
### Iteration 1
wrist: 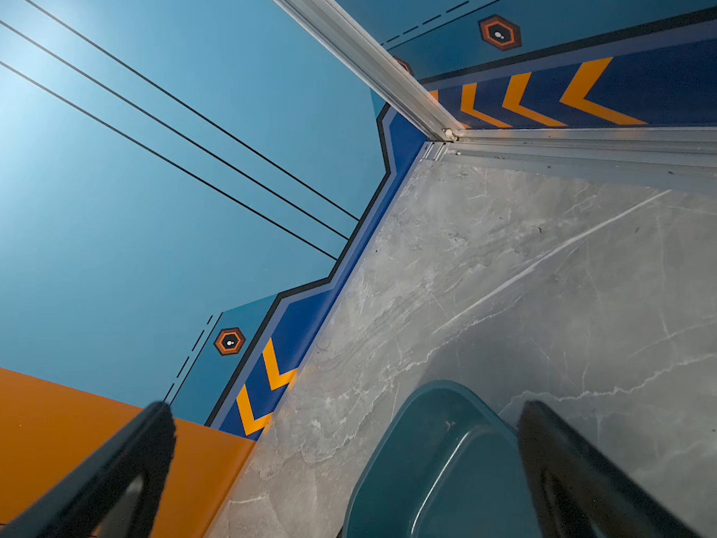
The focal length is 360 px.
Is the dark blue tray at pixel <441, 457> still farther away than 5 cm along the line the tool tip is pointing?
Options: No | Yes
Yes

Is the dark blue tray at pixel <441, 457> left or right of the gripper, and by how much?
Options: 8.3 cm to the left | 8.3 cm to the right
8.3 cm to the right


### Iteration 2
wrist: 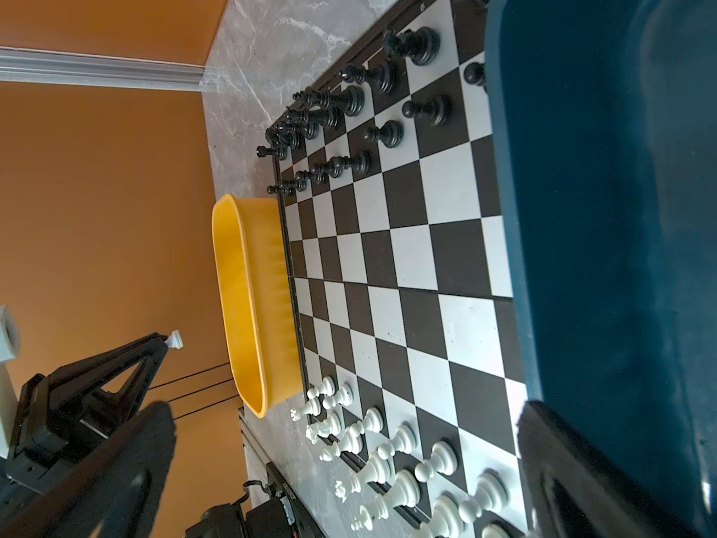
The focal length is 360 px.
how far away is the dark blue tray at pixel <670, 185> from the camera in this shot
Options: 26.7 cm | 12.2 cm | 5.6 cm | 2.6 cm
12.2 cm


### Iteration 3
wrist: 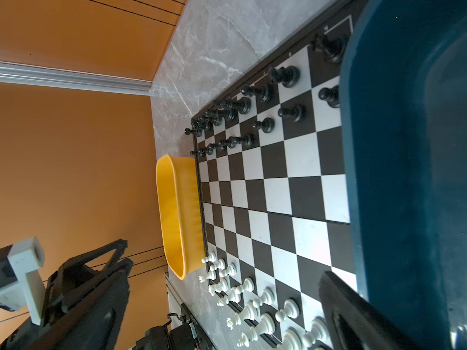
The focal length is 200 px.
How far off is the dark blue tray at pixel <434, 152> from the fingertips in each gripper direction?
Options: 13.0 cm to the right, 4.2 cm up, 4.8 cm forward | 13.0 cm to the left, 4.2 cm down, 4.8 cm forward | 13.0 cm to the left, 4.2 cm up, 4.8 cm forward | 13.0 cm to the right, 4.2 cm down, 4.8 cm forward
13.0 cm to the right, 4.2 cm up, 4.8 cm forward

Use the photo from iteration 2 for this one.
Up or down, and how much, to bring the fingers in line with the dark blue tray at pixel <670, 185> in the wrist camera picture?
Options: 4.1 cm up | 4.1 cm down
4.1 cm up

